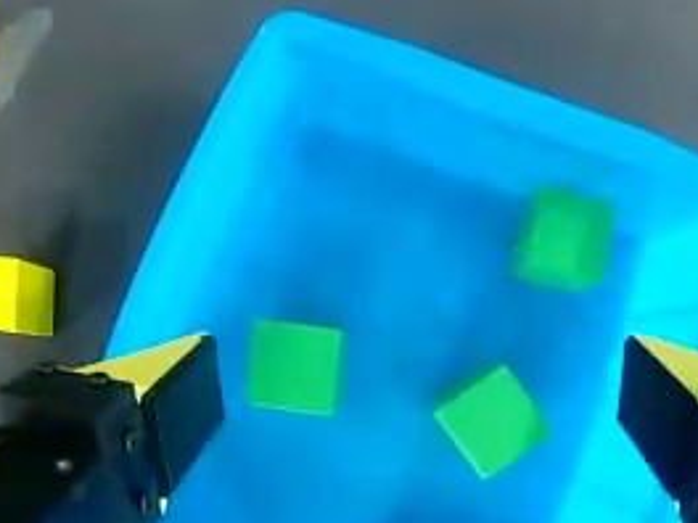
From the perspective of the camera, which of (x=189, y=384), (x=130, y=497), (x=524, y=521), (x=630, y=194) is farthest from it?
(x=524, y=521)

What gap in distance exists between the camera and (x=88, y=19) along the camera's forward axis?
24.9 centimetres

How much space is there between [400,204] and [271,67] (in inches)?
3.08

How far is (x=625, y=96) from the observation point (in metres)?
0.221

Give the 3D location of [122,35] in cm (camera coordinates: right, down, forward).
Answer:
(-11.6, -10.5, 24.5)

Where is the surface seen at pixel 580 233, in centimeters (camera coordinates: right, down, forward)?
(7.8, -0.8, 17.8)

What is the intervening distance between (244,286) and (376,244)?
0.054m

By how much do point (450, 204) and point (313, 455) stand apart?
0.365ft

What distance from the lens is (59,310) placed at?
0.227 metres

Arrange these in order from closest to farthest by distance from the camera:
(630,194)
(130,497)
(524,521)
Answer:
(130,497) < (630,194) < (524,521)

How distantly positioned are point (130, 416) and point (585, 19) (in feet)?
0.815

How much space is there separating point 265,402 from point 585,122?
13.1cm

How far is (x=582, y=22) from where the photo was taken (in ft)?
0.747

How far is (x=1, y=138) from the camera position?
24.3cm

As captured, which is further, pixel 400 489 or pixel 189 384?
pixel 400 489

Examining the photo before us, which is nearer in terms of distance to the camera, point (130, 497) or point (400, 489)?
point (130, 497)

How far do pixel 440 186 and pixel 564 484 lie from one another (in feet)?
0.422

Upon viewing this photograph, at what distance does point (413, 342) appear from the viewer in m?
0.208

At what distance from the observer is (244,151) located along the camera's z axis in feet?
0.580

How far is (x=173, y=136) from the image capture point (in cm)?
23.5

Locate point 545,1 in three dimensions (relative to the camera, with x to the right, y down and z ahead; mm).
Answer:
(91, -122, 231)

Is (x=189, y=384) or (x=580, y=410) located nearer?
(x=189, y=384)

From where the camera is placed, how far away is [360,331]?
211 mm
